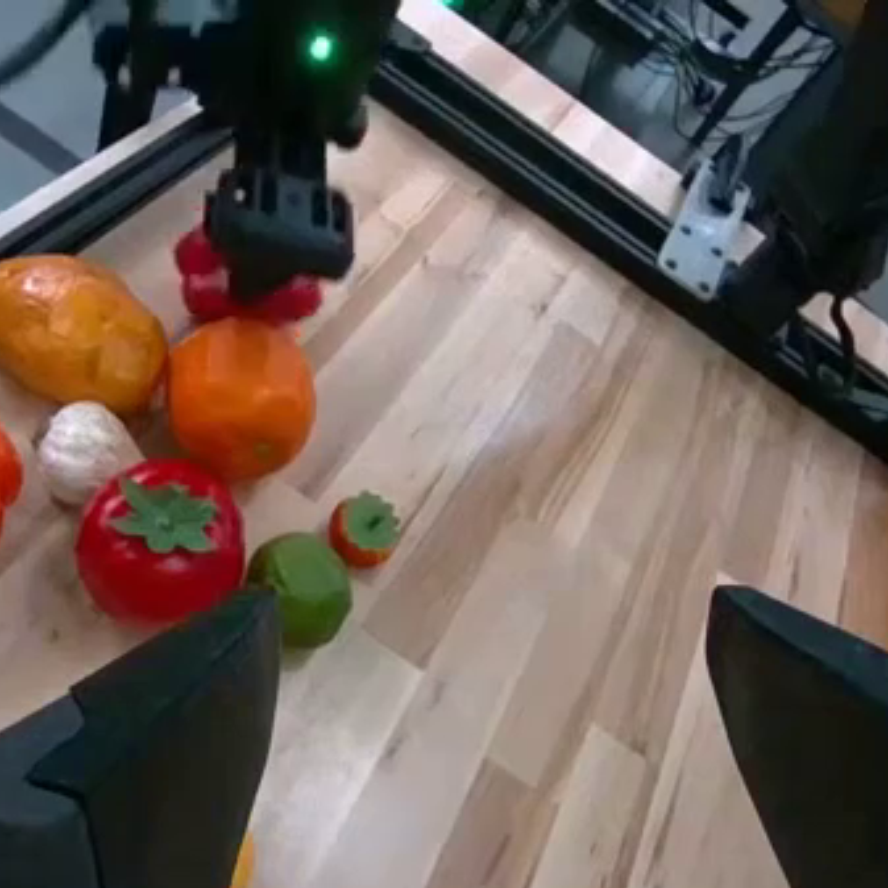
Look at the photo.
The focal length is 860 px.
If the gripper and the orange pumpkin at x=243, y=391 were listed in the camera's left-to-right order, would the orange pumpkin come first? yes
To turn away from the orange pumpkin, should the wrist camera pan left or right? right
The tomato at x=162, y=541 would fall on which page of a book spread, right or left, if the image is printed mirrored? right
